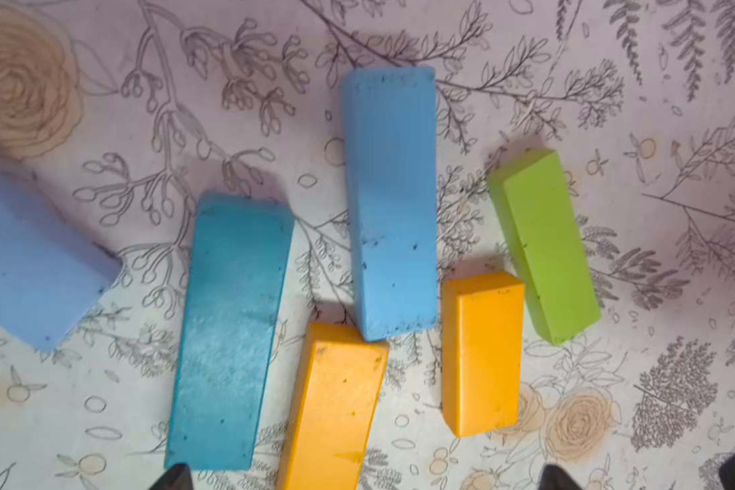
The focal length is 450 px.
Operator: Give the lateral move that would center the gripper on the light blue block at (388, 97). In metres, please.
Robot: 0.006 meters to the right
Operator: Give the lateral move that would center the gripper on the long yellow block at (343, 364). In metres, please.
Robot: 0.009 meters to the left
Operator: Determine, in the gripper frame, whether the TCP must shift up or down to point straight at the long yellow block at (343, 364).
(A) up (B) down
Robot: B
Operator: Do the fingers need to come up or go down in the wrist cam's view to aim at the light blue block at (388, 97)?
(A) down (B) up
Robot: B
